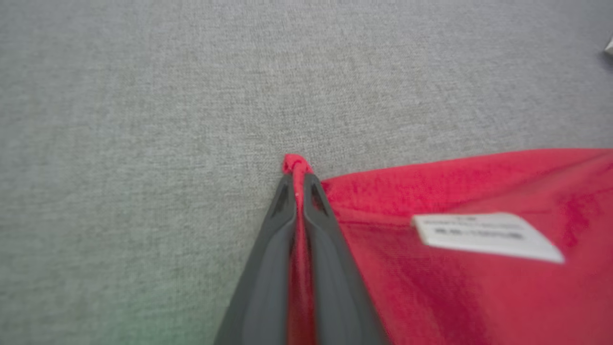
Q: How far off is point (78,156) from whoever took this picture? No need to be exact. Tell me briefly.
A: About 9 cm from the camera.
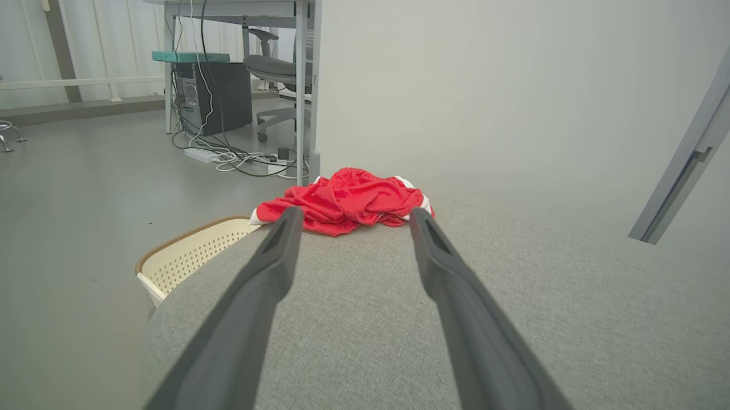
Q: How far off is point (246,290) from whoever took this picture? No need to be exact. Tell me briefly.
A: About 7 cm from the camera.
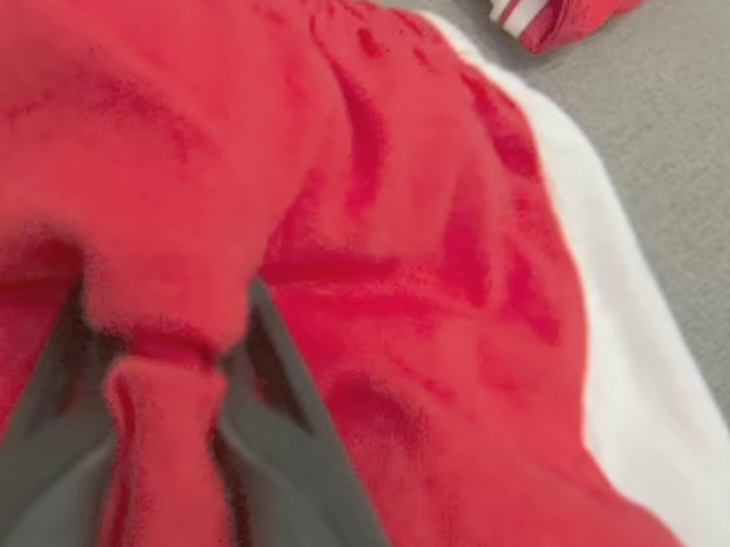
Q: How far off is point (669,207) from whoever took this picture? No need to be exact. Tell me briefly.
A: About 38 cm from the camera.
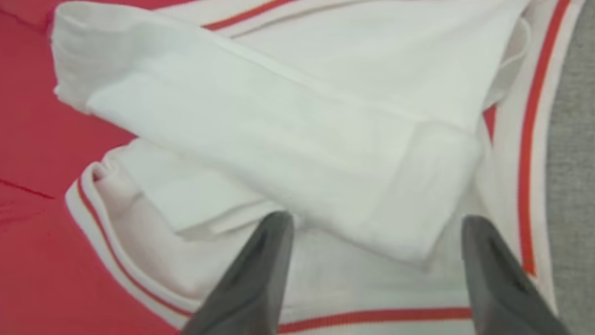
Q: How far off is point (51,24) from whoever took this picture? No need to be exact. Tell me briefly.
A: About 19 cm from the camera.
